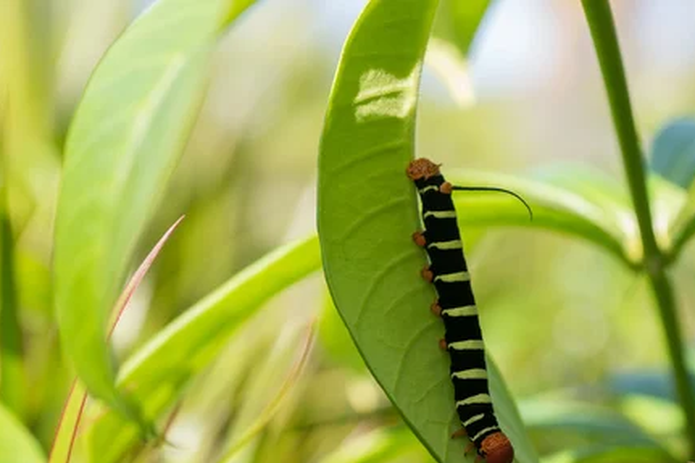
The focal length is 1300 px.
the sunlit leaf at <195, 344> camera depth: 504 mm
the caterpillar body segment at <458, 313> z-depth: 470 mm
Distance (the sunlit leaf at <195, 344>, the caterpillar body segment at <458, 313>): 105 mm
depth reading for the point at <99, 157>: 401 mm
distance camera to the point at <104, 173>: 399 mm
